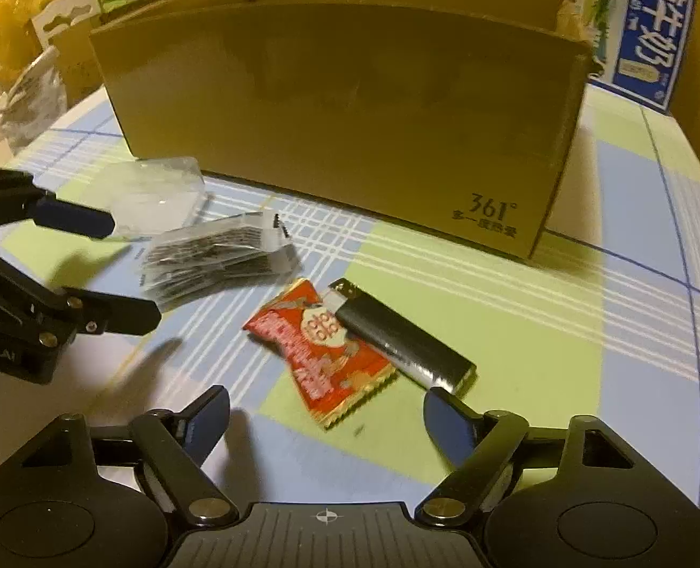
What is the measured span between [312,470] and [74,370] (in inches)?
5.54

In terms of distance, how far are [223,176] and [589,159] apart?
311mm

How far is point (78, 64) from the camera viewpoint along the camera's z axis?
2.949 feet

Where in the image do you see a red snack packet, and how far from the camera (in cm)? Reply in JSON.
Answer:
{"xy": [322, 350], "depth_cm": 17.0}

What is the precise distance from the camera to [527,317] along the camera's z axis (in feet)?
0.639

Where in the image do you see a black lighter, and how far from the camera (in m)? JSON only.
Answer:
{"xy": [397, 337], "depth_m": 0.178}

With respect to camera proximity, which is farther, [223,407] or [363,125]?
[363,125]

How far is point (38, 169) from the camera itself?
1.090ft

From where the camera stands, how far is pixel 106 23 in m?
0.827

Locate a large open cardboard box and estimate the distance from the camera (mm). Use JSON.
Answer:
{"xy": [343, 104], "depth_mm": 193}

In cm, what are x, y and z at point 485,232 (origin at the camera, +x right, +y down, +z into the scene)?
(7.7, -2.9, 21.6)

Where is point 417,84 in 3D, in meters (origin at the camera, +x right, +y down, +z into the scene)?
(0.032, -0.093, 0.167)

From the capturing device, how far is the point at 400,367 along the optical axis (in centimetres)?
17.3

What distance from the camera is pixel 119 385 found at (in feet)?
0.562

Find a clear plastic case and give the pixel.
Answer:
(156,195)

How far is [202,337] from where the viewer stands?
190 mm

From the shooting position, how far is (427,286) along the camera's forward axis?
0.210m

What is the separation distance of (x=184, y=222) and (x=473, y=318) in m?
0.192

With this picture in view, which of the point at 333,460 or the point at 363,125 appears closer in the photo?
the point at 333,460

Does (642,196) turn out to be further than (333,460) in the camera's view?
Yes

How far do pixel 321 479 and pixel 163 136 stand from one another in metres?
0.269
